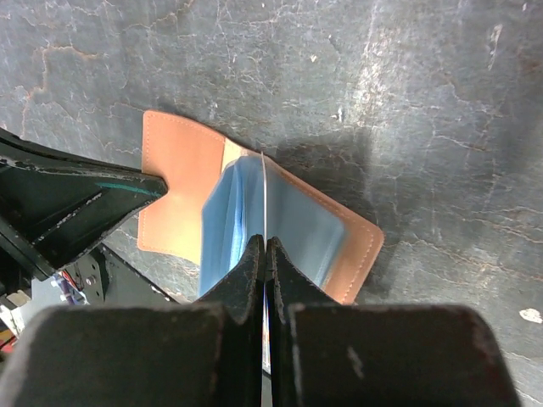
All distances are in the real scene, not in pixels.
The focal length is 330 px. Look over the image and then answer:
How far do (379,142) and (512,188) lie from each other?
0.166ft

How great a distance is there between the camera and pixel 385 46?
0.12 m

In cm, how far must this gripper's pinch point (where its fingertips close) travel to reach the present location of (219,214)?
5.4

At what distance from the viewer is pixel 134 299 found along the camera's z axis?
337 millimetres

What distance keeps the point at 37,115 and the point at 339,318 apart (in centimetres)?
37.9

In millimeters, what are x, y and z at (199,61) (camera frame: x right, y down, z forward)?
(-38, -78, 179)

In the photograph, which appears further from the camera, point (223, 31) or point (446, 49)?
point (223, 31)

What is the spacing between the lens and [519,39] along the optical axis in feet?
0.34

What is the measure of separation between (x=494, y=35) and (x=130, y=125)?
216 millimetres

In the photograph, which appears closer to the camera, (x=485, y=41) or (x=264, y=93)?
(x=485, y=41)

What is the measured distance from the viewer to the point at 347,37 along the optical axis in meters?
0.13

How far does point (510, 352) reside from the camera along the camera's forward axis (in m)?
0.14

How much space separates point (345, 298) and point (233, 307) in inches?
4.39

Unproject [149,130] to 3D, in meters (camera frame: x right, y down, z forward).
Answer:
(-0.076, -0.047, 0.209)

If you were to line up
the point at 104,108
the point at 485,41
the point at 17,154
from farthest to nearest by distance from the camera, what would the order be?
1. the point at 104,108
2. the point at 17,154
3. the point at 485,41

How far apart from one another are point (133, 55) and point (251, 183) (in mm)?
117

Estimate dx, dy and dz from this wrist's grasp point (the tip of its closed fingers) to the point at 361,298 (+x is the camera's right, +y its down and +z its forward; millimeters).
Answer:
(50, 32, 25)

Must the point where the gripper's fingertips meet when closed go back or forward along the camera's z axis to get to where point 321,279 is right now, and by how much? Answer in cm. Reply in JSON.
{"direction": "forward", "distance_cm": 2.4}

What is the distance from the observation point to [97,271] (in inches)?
13.59

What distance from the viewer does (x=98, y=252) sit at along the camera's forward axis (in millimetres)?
342

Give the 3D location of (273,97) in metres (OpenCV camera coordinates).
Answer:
(0.002, -0.052, 0.161)

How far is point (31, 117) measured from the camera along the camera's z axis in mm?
327

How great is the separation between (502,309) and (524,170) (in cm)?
5.9

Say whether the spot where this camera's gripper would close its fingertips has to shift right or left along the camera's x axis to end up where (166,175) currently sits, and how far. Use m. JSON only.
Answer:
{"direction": "left", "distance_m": 0.065}

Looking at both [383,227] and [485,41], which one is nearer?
[485,41]

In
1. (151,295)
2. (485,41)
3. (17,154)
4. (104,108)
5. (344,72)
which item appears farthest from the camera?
(151,295)

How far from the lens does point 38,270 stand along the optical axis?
0.18 m
